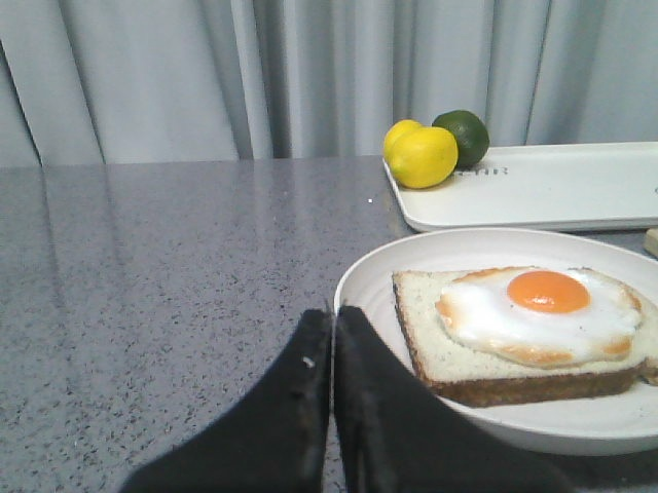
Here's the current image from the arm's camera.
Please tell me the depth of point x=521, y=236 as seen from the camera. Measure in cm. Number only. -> 36.0
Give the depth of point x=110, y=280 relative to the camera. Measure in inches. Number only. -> 15.0
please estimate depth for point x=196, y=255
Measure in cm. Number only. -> 41.8
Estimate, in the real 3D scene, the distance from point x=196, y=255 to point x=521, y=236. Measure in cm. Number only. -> 25.4
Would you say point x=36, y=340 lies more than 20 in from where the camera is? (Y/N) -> N
